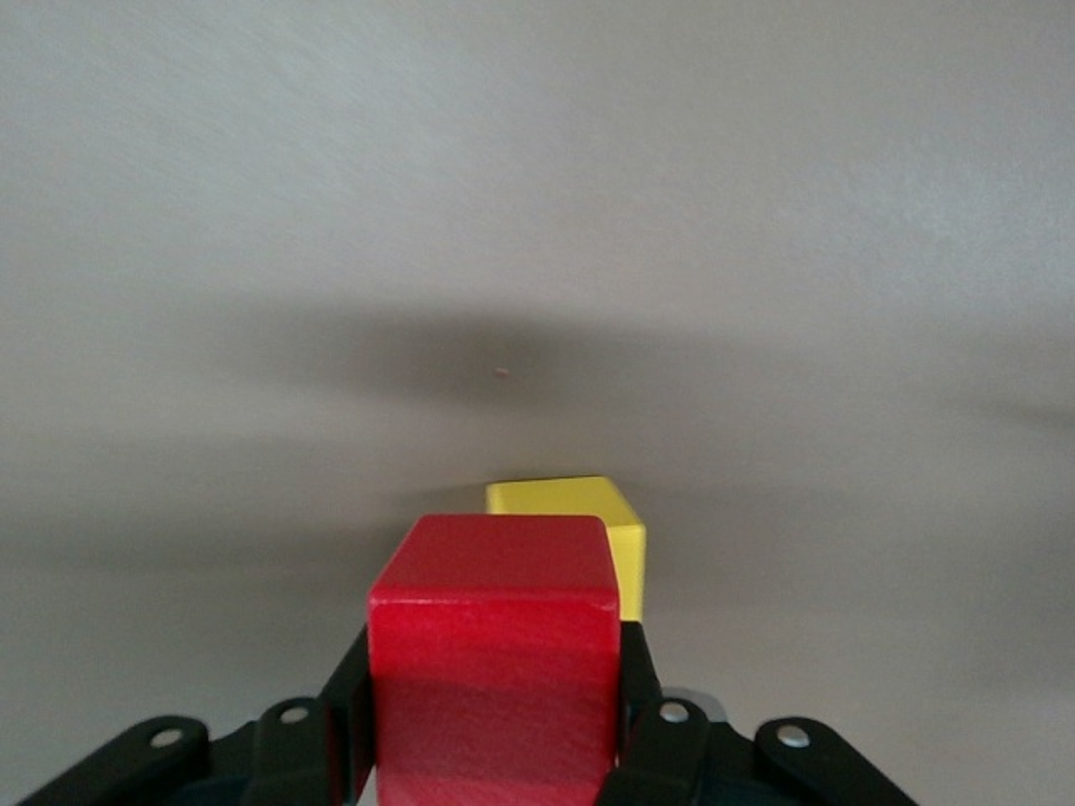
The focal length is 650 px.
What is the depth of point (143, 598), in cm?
25.2
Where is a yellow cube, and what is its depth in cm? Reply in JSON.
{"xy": [588, 494], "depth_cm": 25.2}
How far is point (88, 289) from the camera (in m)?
0.22
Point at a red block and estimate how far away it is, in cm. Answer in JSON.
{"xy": [494, 608], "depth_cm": 12.6}
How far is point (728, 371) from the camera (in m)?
0.27
